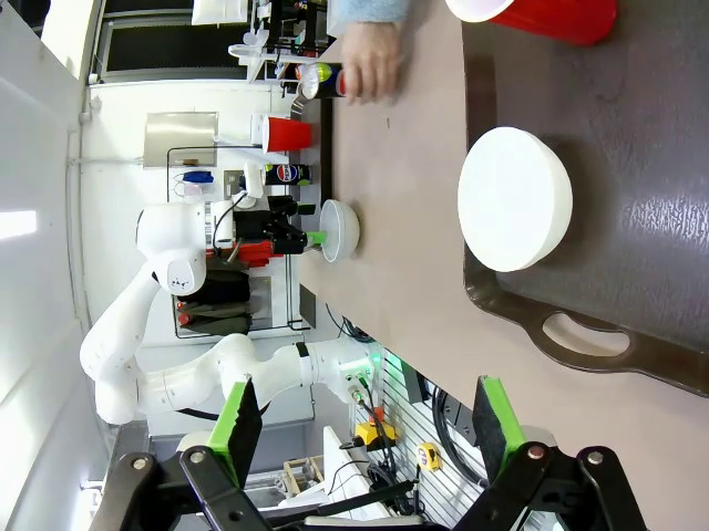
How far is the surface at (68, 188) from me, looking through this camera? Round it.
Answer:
312 cm
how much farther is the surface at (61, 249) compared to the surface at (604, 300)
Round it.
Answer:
273 cm
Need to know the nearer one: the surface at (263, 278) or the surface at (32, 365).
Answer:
The surface at (32, 365)
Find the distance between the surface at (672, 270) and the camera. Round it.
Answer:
21 cm
